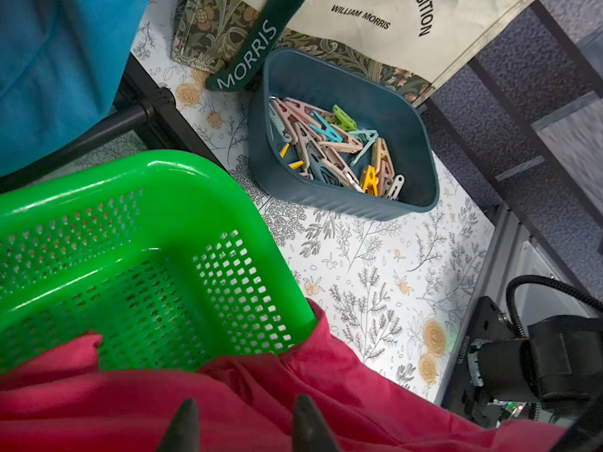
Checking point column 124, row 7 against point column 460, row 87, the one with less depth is point column 124, row 7.
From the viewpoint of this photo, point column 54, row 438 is 14.7 cm away.
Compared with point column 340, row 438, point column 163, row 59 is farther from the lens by 17.4 cm.
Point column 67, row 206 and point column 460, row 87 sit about 61.3 cm from each other.
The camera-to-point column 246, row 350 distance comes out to 27.6 cm.
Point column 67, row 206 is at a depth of 18.3 cm.
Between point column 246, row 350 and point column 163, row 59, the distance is 30.3 cm.
